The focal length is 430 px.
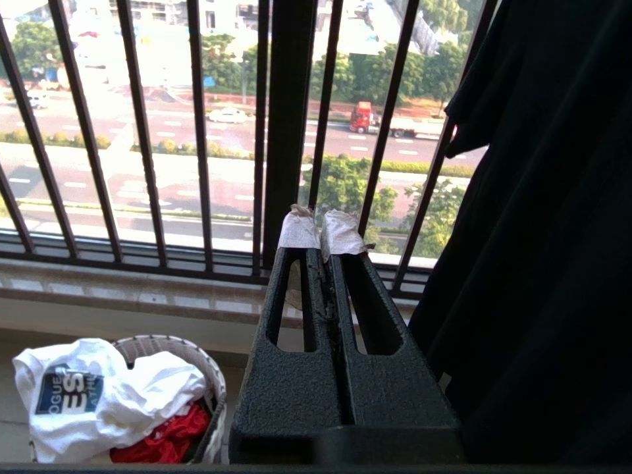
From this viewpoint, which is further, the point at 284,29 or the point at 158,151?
the point at 158,151

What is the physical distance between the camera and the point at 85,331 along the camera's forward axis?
121.1 cm

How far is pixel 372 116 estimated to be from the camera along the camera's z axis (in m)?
0.87

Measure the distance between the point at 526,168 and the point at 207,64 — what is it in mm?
609

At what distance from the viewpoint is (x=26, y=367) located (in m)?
0.80

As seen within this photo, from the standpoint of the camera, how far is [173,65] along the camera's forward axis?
81.1 centimetres

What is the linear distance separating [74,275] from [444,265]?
0.99m

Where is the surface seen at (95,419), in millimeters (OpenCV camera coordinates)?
(-386, 319, 722)

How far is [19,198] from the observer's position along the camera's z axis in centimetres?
104.5

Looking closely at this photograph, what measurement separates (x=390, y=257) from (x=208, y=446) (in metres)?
0.64

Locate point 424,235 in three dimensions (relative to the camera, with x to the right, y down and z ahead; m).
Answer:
(0.261, -0.005, 1.079)

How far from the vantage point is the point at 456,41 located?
0.78 meters

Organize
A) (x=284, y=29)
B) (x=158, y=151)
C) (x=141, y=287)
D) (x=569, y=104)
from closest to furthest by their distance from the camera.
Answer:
(x=569, y=104), (x=284, y=29), (x=158, y=151), (x=141, y=287)

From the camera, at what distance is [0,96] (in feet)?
2.81

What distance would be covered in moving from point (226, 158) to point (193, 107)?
14.7 cm

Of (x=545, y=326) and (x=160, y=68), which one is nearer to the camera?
(x=545, y=326)

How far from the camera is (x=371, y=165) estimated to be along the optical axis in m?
0.94

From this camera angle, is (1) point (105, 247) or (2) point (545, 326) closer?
(2) point (545, 326)

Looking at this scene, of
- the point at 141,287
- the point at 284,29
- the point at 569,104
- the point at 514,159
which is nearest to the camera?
the point at 569,104

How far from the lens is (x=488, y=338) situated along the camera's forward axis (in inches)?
22.18

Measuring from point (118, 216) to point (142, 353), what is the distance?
358mm

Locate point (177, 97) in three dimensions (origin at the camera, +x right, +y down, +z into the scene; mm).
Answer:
(-282, -284, 854)

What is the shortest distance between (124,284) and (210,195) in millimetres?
362
